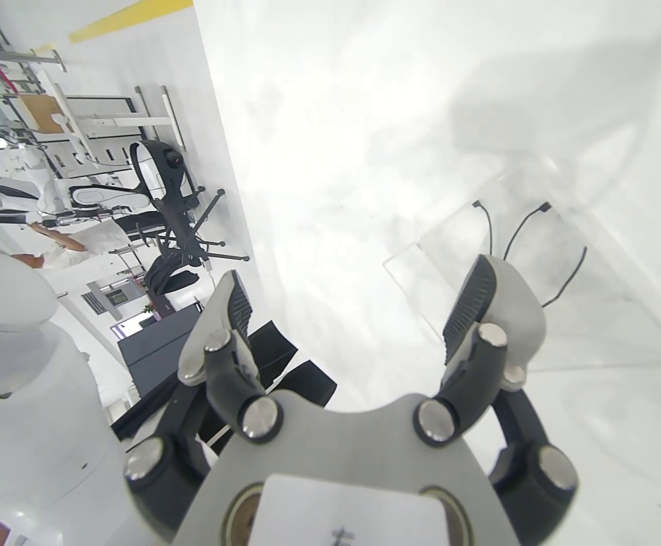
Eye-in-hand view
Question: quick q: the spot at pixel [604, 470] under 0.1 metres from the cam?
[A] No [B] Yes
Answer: [A] No

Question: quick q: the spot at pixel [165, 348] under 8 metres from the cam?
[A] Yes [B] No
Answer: [A] Yes

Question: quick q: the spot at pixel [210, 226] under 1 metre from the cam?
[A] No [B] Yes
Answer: [A] No

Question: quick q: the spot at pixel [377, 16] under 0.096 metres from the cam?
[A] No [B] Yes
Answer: [A] No

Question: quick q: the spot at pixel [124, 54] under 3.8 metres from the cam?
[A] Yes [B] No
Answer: [A] Yes

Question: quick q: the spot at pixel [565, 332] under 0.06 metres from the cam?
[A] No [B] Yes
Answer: [A] No

